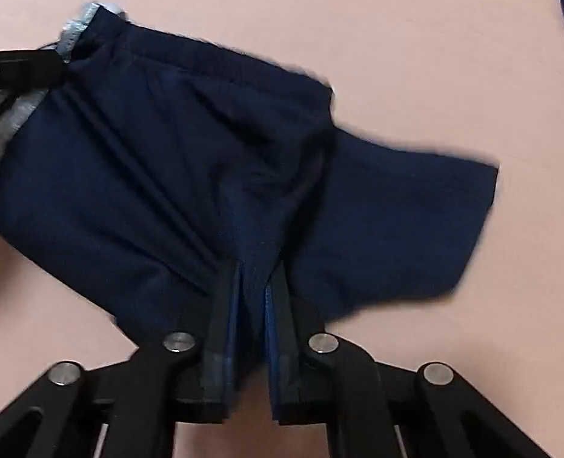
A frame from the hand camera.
**Point 170,204 and point 495,318: distance? [meters] Round it. Leave out the unit.**
0.14

**Give the 3D distance separating the navy shorts located at 191,168 and point 394,188. [meters] Round it. Leave out the unit.**
0.08

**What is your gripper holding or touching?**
A navy blue garment

**Tell me the distance from the camera to the navy shorts located at 191,168. [meters] Round it. Leave out the unit.**
0.14

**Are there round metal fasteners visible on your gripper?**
Yes, there are.

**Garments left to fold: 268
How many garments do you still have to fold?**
268 garments

**distance point 188,413 and point 100,205
[meters] Round it. Leave out the unit.**
0.10

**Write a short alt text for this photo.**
Robot gripper handling dark blue fabric

